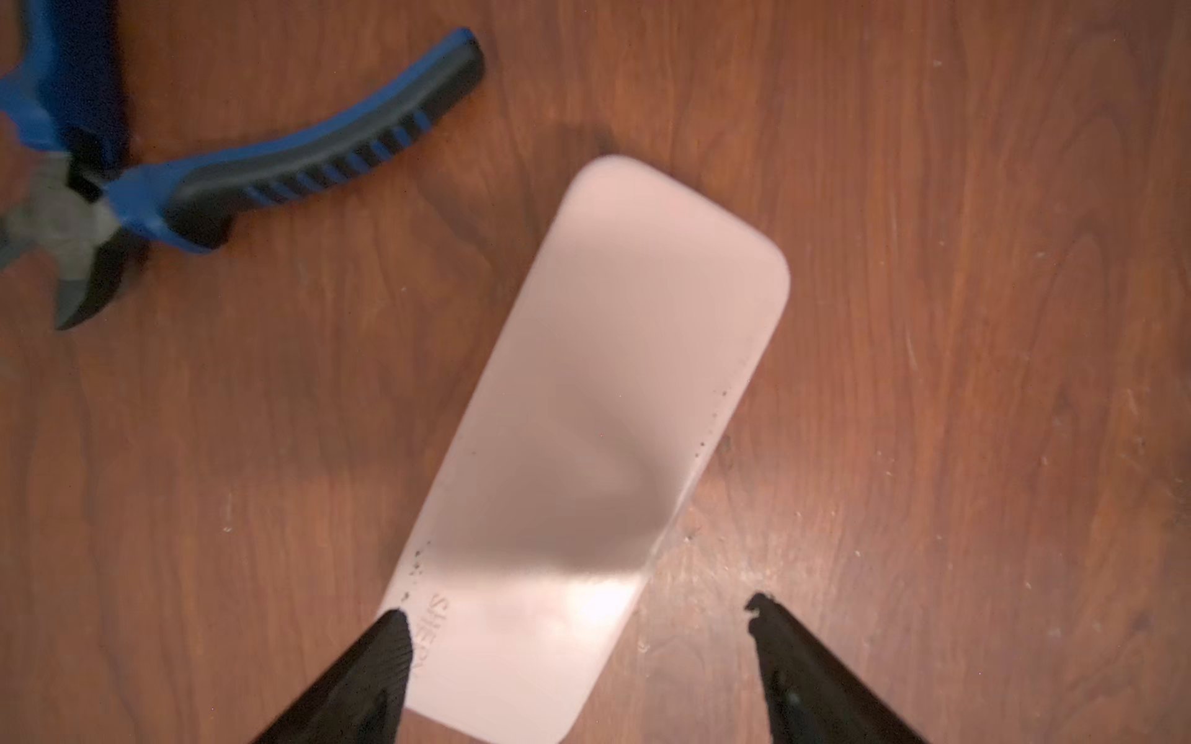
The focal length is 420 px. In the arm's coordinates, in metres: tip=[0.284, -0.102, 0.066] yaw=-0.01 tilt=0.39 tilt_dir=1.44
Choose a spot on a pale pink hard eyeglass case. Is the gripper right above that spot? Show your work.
Pale pink hard eyeglass case: at (611, 420)
Spot straight below the gripper: (585, 550)
Gap right in the image ≈ 0.009 m
Gap up in the image ≈ 0.036 m
Image right, in the arm's axes = (cos(yaw), sin(yaw)) = (cos(-0.01), sin(-0.01)) = (1.000, -0.010)
Image up, in the arm's axes = (-sin(yaw), cos(yaw)) = (0.010, 1.000)
Move = gap right · image right + gap up · image up = 0.009 · (1.000, -0.010) + 0.036 · (0.010, 1.000) = (0.009, 0.036) m
Goal = tip + move = (0.284, -0.102) + (0.009, 0.036) = (0.293, -0.066) m
Length of the move = √(0.009² + 0.036²) = 0.037 m
Lined up (within 0.02 m)? 0.037 ≥ 0.02, so no
